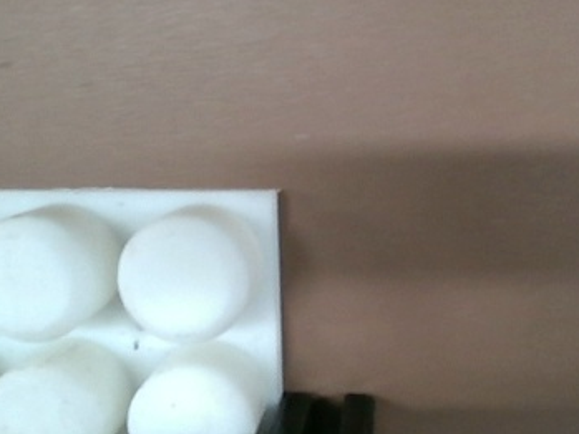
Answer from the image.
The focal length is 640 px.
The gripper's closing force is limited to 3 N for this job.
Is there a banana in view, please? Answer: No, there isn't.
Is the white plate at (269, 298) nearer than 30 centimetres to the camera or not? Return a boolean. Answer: true
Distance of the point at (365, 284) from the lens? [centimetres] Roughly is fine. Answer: The camera sees the point at (365, 284) at a depth of 15 centimetres.
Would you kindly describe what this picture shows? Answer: A white, square-cornered piece with rounded white bumps lies on a brown surface, with black parts that look like gripper fingers at the bottom edge.
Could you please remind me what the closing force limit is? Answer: 3 N
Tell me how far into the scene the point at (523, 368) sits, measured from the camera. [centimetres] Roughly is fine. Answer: From the look of it, the point at (523, 368) is 14 centimetres from the camera.
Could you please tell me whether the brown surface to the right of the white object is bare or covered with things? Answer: It is bare, with only shadows falling across it.
